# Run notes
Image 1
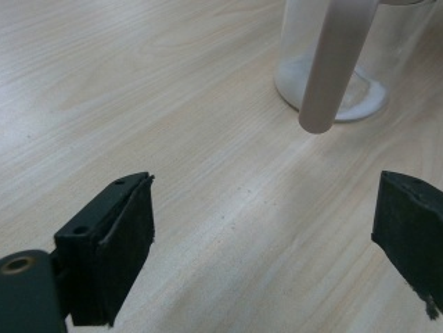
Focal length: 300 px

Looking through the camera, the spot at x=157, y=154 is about 6.9 inches away.
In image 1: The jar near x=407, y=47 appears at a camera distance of 6.2 inches.
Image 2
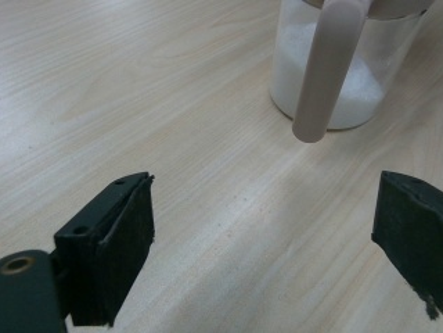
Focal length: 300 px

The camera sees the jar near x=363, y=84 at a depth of 6.6 inches.
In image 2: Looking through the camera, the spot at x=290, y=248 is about 5.8 inches away.
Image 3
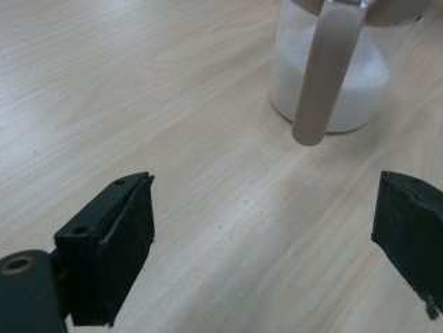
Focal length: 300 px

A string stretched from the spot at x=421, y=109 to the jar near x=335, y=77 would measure 5.1 inches.
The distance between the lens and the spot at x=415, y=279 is 2.9 inches.
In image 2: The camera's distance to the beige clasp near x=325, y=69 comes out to 5.0 inches.
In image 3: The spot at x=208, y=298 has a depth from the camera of 5.3 inches.
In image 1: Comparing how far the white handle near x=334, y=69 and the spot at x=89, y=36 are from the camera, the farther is the spot at x=89, y=36.
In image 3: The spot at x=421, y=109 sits 8.4 inches from the camera.
